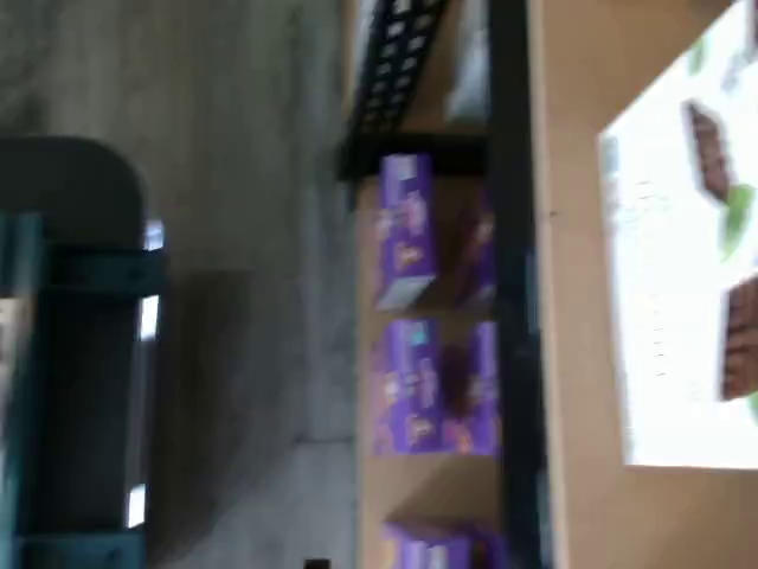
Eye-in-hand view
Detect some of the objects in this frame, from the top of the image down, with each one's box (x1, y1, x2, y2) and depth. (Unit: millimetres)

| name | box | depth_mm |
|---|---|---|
| clear plastic bag | [447, 0, 489, 123] | 956 |
| black perforated metal bracket | [338, 0, 471, 204] | 683 |
| purple box | [375, 155, 438, 309] | 768 |
| purple box | [458, 192, 496, 305] | 847 |
| purple box | [372, 320, 444, 455] | 734 |
| purple box | [443, 322, 502, 455] | 767 |

